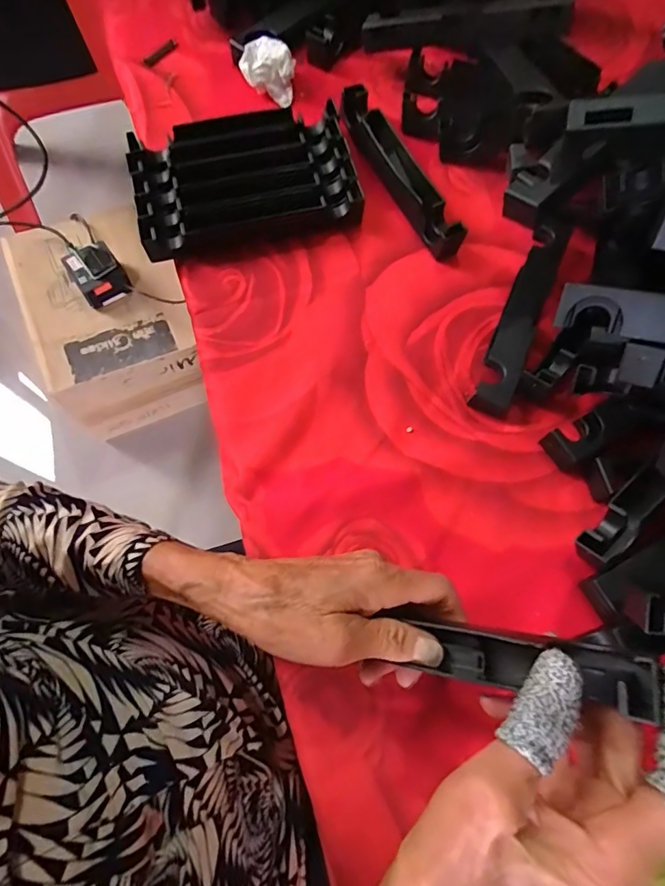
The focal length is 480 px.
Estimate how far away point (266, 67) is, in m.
0.465
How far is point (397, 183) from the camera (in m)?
0.431
